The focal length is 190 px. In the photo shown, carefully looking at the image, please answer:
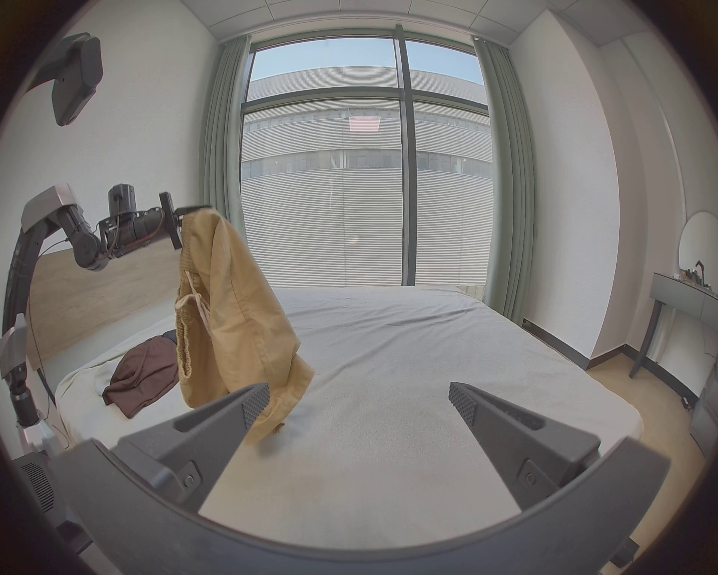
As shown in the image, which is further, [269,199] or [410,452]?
[269,199]

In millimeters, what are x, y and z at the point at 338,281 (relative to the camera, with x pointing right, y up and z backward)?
(-175, 51, -1631)

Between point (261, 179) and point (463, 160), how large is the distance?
168.8 centimetres

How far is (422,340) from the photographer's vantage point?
70.4cm

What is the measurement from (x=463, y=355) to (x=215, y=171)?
6.346 ft

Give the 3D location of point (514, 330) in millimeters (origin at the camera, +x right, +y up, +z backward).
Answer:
(699, -191, -716)

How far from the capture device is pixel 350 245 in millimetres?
1565

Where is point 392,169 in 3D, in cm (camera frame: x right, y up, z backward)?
(27.6, 95.8, -141.9)

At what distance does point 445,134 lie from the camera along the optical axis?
1250 mm

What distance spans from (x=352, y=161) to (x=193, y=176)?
1313 millimetres

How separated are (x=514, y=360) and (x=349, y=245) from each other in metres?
1.343

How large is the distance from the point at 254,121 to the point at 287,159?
54.7cm

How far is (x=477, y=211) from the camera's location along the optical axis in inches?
54.46

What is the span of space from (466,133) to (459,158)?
0.278 meters

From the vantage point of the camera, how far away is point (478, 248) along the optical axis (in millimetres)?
1454

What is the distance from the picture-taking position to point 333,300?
1.197 metres

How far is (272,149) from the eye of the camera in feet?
4.388

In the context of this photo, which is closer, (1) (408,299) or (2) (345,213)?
(1) (408,299)

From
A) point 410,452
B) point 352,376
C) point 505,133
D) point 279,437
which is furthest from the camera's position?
point 505,133

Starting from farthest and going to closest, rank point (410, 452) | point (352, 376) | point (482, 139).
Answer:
point (482, 139)
point (352, 376)
point (410, 452)

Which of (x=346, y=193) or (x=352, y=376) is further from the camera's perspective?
(x=346, y=193)

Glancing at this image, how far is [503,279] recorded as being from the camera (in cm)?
137.4

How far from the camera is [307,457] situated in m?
0.289
